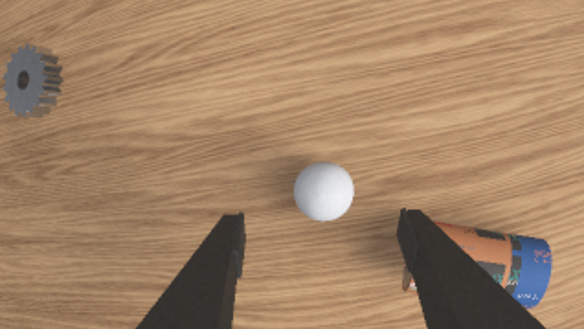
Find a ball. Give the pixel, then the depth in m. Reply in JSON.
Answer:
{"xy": [324, 192], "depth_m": 0.162}

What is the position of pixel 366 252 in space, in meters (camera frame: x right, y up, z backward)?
(0.036, -0.043, -0.187)

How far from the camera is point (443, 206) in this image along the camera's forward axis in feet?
0.583

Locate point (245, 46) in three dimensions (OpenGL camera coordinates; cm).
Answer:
(-2.3, 5.8, -19.0)

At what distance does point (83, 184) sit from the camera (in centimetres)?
21.9

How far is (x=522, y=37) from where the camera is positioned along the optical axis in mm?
161

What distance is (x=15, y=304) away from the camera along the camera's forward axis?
0.248m

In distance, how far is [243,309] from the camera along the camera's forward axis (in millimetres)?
204

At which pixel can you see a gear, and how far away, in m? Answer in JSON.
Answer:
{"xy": [39, 85], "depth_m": 0.203}

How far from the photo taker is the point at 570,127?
0.161 m

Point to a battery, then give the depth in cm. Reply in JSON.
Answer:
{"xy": [502, 260], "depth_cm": 14.5}

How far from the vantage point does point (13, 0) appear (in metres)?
0.223

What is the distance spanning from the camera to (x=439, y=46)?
17.1cm
